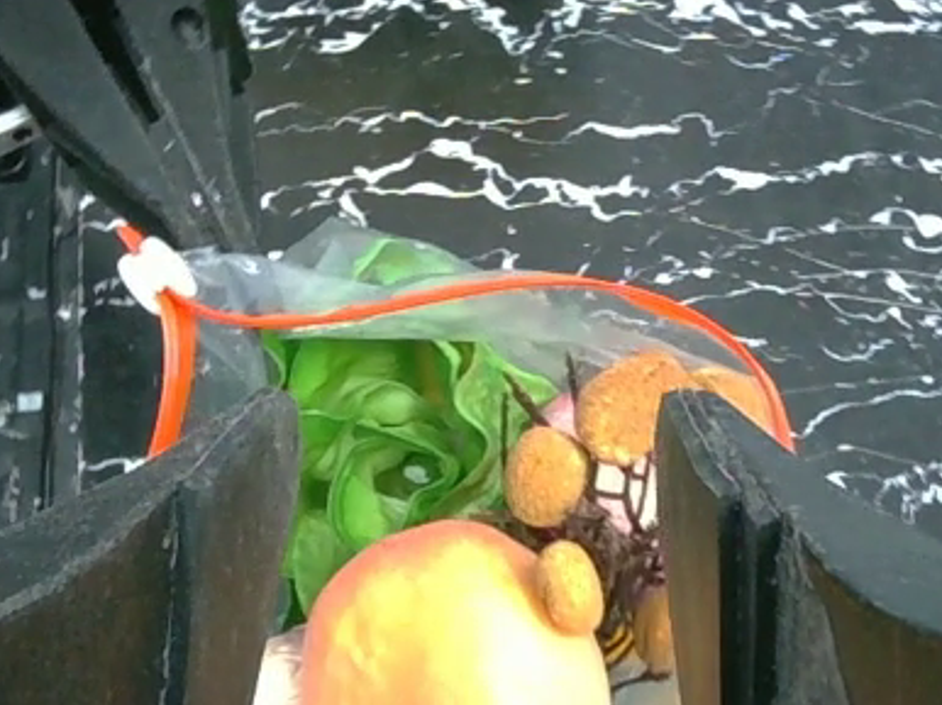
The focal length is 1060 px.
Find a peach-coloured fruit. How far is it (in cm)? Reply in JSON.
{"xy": [457, 696], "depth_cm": 22.7}
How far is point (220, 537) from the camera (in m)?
0.107
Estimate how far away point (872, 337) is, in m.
0.551
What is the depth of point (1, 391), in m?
0.461
